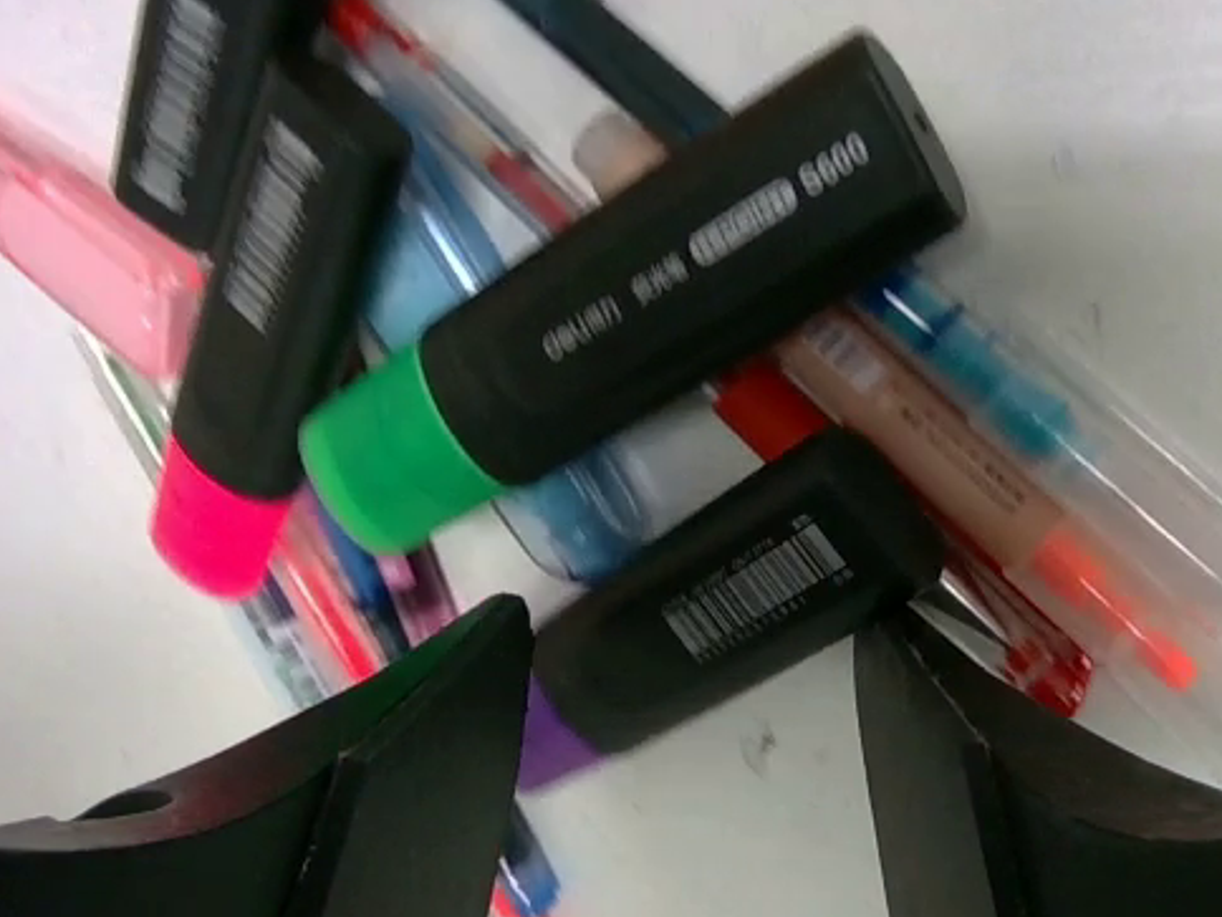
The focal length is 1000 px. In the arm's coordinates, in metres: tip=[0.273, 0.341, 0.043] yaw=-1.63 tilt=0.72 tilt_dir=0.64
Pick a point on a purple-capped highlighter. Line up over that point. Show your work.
Purple-capped highlighter: at (735, 589)
Where the gripper would land: (692, 611)
Error right in the picture ≈ 0.013 m
Error up in the picture ≈ 0.011 m
Picture right, in the arm's axes = (cos(yaw), sin(yaw)) = (cos(-1.63), sin(-1.63)) = (-0.059, -0.998)
Picture up, in the arm's axes = (-sin(yaw), cos(yaw)) = (0.998, -0.059)
Move = error right × picture right + error up × picture up = 0.013 × (-0.059, -0.998) + 0.011 × (0.998, -0.059) = (0.010, -0.014) m
New position = tip + move = (0.273, 0.341) + (0.010, -0.014) = (0.283, 0.327) m
Length of the move = √(0.010² + (-0.014)²) = 0.017 m
Lined up already (within 0.02 m)? 0.017 < 0.02, so yes
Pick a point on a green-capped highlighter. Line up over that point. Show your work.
Green-capped highlighter: at (647, 311)
Where the gripper would land: (692, 611)
Error right in the picture ≈ 0.003 m
Error up in the picture ≈ 0.047 m
Picture right, in the arm's axes = (cos(yaw), sin(yaw)) = (cos(-1.63), sin(-1.63)) = (-0.059, -0.998)
Picture up, in the arm's axes = (-sin(yaw), cos(yaw)) = (0.998, -0.059)
Move = error right × picture right + error up × picture up = 0.003 × (-0.059, -0.998) + 0.047 × (0.998, -0.059) = (0.047, -0.006) m
New position = tip + move = (0.273, 0.341) + (0.047, -0.006) = (0.320, 0.335) m
Length of the move = √(0.047² + (-0.006)²) = 0.047 m
Lined up already (within 0.02 m)? 0.047 ≥ 0.02, so no
